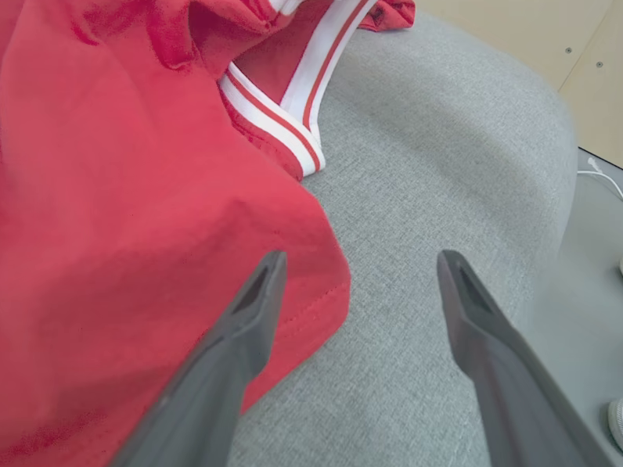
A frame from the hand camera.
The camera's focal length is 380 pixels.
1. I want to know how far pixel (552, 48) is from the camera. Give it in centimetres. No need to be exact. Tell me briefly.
The depth of pixel (552, 48) is 80 cm.
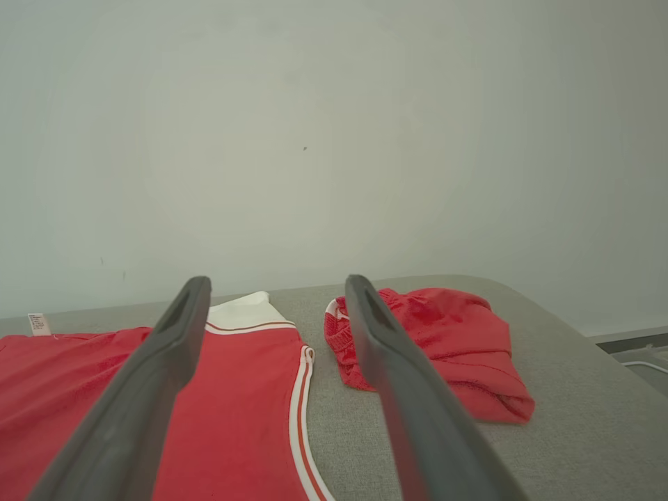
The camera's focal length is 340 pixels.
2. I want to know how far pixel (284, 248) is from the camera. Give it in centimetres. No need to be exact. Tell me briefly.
The depth of pixel (284, 248) is 62 cm.
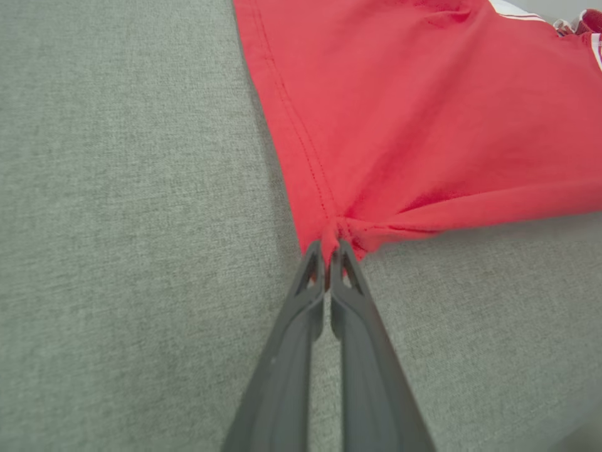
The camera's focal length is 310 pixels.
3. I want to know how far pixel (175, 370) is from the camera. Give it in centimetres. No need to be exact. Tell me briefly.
The depth of pixel (175, 370) is 10 cm.
